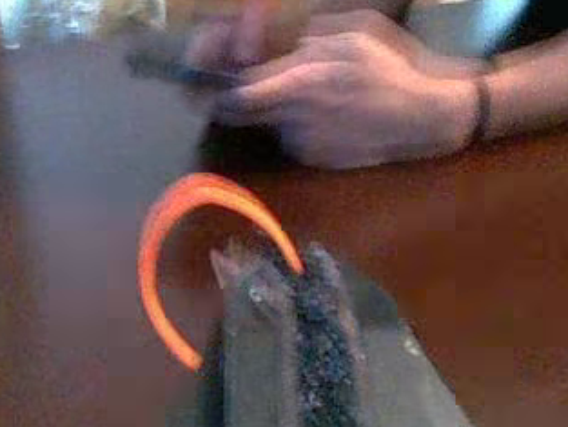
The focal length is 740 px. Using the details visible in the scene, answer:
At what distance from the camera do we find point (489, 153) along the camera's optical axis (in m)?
0.455

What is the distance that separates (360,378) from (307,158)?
36.9 cm

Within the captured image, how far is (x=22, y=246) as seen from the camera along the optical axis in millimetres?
353

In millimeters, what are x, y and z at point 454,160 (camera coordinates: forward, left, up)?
(444, -101, 32)

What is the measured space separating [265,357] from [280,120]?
0.368 m

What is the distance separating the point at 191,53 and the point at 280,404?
0.426 m

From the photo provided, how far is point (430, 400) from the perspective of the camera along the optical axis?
3.02 inches

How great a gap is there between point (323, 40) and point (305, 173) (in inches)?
3.12

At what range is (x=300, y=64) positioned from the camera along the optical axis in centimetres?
42.5

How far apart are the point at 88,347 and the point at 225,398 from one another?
221 millimetres

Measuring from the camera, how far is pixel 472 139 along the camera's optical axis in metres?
0.464

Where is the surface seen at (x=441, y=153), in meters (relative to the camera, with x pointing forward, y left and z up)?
(0.454, -0.095, 0.037)

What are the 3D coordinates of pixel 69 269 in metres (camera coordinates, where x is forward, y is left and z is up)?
(0.330, 0.099, -0.026)

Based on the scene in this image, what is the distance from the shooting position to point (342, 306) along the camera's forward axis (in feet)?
0.285

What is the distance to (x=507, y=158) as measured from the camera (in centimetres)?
44.6

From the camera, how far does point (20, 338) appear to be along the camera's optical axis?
0.286 m

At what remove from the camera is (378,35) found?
0.438m

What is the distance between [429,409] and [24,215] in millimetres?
345
